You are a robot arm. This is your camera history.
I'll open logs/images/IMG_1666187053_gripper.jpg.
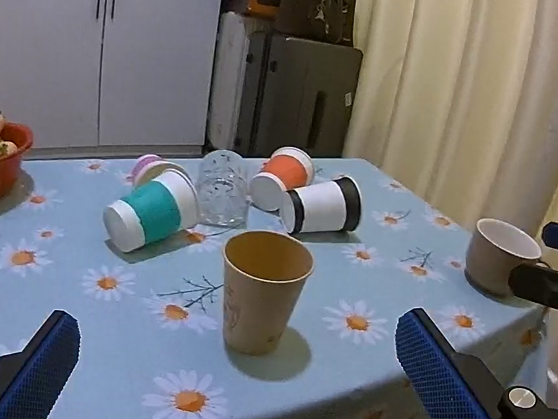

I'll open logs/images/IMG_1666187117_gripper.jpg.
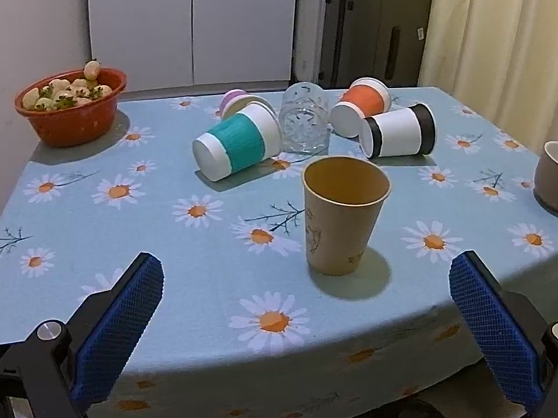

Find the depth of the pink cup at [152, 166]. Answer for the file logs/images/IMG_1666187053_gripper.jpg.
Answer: ~0.463 meters
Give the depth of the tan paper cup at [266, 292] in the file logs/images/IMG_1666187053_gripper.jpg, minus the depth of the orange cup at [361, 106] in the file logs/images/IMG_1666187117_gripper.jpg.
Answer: -0.240 meters
